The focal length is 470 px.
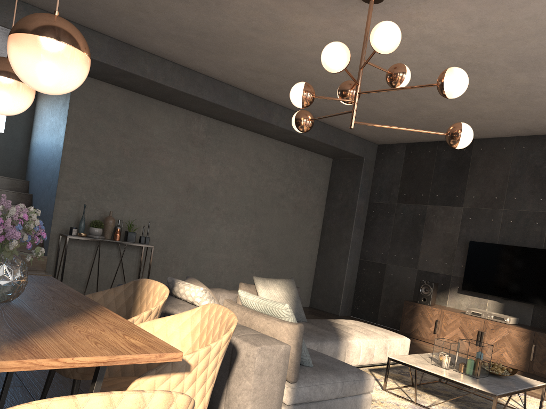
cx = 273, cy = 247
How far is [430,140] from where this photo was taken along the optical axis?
742 cm

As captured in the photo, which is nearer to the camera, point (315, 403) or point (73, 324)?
point (73, 324)

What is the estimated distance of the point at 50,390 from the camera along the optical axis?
9.72 ft

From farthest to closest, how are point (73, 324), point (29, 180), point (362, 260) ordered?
1. point (362, 260)
2. point (29, 180)
3. point (73, 324)

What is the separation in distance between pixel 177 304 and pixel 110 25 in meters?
3.21

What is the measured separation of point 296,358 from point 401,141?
5886 millimetres

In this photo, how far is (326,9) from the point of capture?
3.80 m

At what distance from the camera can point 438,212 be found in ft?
23.7

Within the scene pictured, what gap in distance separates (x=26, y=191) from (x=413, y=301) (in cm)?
582

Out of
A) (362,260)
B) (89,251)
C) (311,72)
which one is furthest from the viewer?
(362,260)

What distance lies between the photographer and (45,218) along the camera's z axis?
589 cm

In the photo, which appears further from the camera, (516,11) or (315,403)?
(516,11)

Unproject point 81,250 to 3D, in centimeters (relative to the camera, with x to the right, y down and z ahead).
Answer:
(-241, 3, 593)

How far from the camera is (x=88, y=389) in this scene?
3.08 metres

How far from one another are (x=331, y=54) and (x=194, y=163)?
163 inches

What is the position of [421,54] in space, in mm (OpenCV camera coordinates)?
(1371, -1790, 4348)

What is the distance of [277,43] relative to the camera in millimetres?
4627

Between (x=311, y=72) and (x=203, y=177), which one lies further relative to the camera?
(x=203, y=177)

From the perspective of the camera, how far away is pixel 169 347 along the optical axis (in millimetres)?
1522

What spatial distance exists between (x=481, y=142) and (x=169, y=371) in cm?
646

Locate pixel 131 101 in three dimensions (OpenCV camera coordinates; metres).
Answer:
(-1.83, -1.90, 6.11)

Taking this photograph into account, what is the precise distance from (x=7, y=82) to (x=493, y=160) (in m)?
6.37

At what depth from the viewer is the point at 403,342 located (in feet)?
16.2
